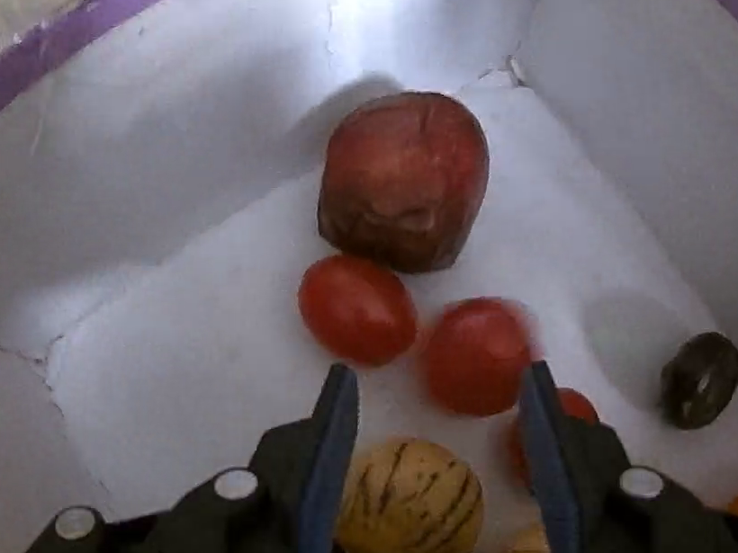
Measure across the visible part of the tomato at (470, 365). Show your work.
True size: about 4.0 cm
Opposite edges: (451, 412), (499, 299)
Size in pixels = sqrt((499 - 451)^2 + (412 - 299)^2) = 123 px
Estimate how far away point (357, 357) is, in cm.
17.2
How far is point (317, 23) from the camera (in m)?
0.15
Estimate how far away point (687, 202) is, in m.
0.20
